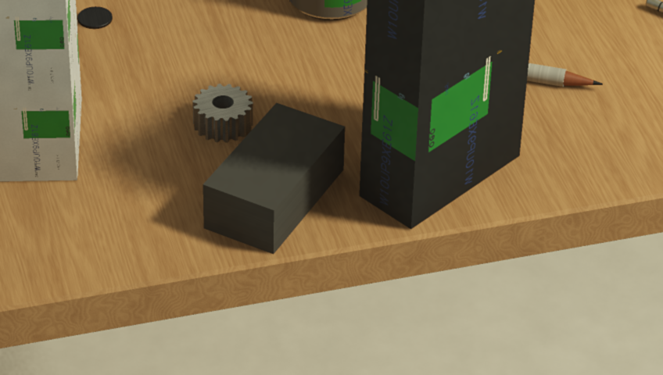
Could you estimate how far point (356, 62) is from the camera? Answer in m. 1.35 m, roughly.
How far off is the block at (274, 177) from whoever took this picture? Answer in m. 1.22 m, roughly.
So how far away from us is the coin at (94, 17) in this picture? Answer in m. Maybe 1.37 m.
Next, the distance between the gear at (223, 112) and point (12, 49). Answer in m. 0.14 m or so.
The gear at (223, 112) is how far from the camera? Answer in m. It's about 1.28 m away.
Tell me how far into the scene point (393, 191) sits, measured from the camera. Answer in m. Around 1.23 m.
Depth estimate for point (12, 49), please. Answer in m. Somewhere near 1.20 m.
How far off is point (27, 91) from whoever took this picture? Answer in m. It's roughly 1.22 m from the lens.
